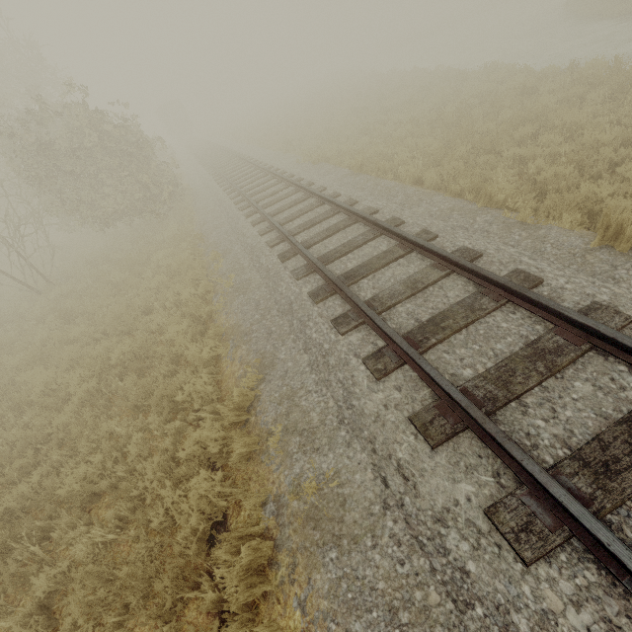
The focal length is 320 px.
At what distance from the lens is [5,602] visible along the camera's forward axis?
387 cm

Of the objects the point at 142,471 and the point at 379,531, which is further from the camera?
the point at 142,471

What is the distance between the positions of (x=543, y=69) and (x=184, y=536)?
18.2 metres

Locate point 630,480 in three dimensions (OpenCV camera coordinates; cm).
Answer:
(230, 120, 231)

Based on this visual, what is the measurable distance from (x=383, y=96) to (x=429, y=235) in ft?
59.1

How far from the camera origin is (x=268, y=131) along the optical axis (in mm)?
25281

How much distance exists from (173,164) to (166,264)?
8.29m

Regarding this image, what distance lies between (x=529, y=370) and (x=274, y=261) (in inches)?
209

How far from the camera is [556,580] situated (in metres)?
2.11

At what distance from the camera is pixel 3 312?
12586mm

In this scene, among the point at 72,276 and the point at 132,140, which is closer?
the point at 72,276

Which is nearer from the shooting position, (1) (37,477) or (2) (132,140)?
(1) (37,477)

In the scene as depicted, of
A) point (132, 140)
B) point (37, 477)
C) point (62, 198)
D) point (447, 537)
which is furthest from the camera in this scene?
point (132, 140)

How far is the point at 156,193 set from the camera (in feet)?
46.8

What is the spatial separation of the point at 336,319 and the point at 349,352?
2.23 feet

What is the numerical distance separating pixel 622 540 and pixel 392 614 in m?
1.68

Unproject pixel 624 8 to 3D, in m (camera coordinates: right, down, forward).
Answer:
(15.85, -15.80, 16.23)

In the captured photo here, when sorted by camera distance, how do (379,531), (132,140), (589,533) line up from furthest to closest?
(132,140)
(379,531)
(589,533)

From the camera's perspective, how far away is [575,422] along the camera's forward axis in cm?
276

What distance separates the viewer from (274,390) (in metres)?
4.43

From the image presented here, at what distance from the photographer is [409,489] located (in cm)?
287
